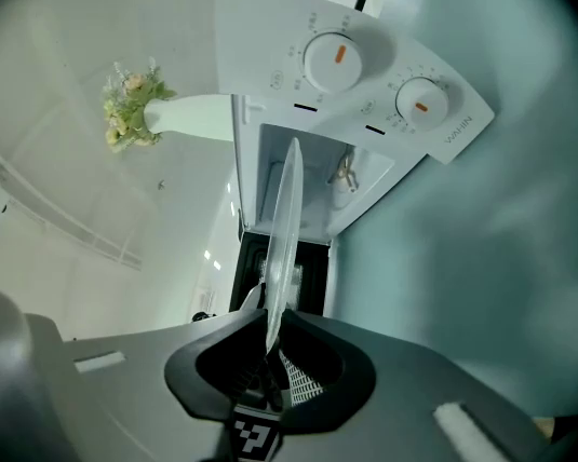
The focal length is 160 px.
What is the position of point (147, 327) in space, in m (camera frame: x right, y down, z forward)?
(-2.448, 1.672, 2.015)

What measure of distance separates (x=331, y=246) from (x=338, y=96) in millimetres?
352

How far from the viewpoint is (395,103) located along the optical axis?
0.11m

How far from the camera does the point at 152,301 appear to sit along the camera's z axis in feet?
7.22

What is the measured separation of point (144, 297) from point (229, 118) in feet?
10.99

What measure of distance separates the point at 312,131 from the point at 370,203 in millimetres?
170

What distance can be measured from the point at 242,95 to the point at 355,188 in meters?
0.23

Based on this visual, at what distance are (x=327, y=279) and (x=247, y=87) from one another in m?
0.41

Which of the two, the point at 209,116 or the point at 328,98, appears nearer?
the point at 328,98

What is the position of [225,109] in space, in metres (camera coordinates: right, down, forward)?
(-0.114, -0.226, 0.253)

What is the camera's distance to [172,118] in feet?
0.81

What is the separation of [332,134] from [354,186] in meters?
0.14

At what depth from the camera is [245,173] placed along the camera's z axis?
0.25 meters

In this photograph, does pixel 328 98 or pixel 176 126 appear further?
pixel 176 126

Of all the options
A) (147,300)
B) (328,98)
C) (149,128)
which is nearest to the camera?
(328,98)

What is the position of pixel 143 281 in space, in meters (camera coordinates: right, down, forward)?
(-2.557, 0.868, 2.206)

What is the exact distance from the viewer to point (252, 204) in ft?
1.09

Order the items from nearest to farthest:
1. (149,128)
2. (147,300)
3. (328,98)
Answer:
(328,98), (149,128), (147,300)

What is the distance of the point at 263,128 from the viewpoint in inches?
7.14

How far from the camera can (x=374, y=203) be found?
272mm

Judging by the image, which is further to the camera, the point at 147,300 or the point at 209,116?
the point at 147,300

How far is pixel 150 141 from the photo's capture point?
29.3 centimetres

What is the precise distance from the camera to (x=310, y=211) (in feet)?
1.40
